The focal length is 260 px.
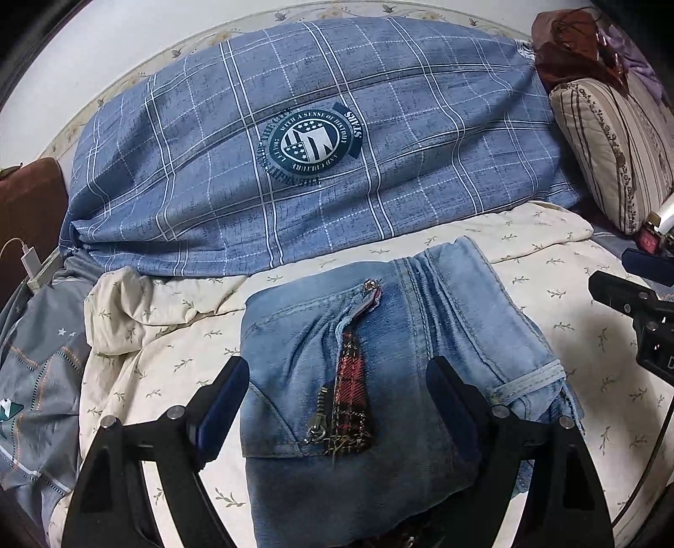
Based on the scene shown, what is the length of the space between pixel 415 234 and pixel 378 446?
300 mm

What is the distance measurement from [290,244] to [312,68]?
294 mm

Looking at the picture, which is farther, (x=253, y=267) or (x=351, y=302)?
(x=253, y=267)

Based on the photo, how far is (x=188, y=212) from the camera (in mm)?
307

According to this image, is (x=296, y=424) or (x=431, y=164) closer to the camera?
(x=296, y=424)

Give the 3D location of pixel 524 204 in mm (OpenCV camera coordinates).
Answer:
(332, -150, 347)

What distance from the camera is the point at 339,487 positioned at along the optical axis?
0.289 ft

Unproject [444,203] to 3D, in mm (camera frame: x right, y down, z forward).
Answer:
(161, -128, 345)

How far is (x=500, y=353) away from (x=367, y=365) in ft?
0.269

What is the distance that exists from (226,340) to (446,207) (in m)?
0.346

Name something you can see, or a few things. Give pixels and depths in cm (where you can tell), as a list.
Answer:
- white charger [32,264]
- big blue checked duvet [320,139]: 32.5 cm

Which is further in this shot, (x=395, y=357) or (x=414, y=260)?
(x=414, y=260)

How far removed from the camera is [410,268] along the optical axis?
18.9 centimetres

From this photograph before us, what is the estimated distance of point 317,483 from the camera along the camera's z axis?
9.2 cm

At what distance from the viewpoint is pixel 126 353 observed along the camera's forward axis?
256 millimetres

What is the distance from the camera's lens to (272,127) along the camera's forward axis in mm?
330

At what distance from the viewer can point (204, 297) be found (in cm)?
32.0

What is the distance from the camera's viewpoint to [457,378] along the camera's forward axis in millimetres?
90
